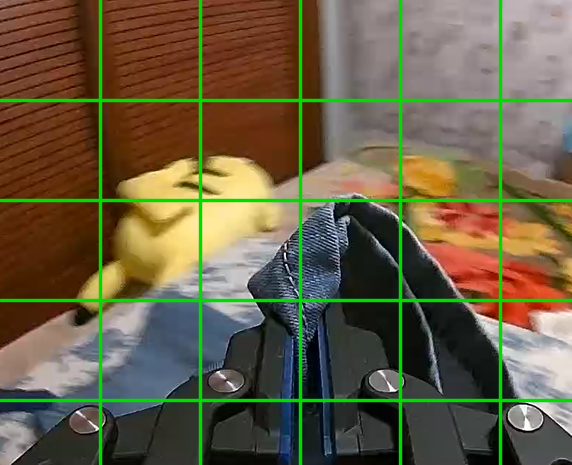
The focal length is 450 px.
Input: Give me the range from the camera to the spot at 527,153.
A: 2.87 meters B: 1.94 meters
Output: B
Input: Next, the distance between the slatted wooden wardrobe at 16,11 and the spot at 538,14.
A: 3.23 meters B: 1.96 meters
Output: B
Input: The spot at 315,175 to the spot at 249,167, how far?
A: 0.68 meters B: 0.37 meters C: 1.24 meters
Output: B
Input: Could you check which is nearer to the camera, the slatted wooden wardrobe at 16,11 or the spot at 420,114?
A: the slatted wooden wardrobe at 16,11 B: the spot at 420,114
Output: A
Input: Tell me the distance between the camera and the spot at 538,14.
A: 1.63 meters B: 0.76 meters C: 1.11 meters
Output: A
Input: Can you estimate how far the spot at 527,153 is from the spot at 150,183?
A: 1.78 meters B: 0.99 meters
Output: A
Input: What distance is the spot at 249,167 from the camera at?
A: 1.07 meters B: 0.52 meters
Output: A
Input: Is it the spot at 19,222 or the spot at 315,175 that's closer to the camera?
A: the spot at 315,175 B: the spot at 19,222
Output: B
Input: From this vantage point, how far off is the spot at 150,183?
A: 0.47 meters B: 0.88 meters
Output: B
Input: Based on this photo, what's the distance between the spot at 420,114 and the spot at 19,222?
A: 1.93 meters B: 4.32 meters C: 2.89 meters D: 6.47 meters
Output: A
